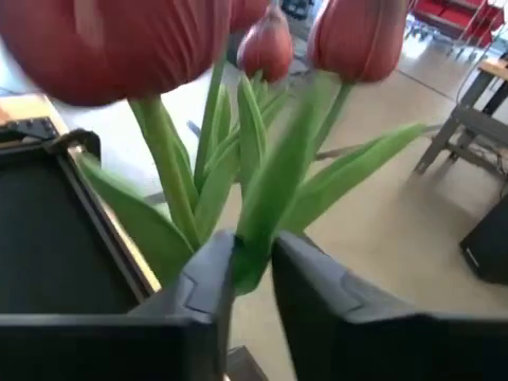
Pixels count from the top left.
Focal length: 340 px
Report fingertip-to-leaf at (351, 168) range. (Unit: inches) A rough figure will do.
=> 2 inches.
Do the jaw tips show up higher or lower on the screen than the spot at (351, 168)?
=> Lower.
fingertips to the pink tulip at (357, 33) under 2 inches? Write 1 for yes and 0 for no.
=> 0
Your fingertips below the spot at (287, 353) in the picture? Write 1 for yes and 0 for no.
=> 0.
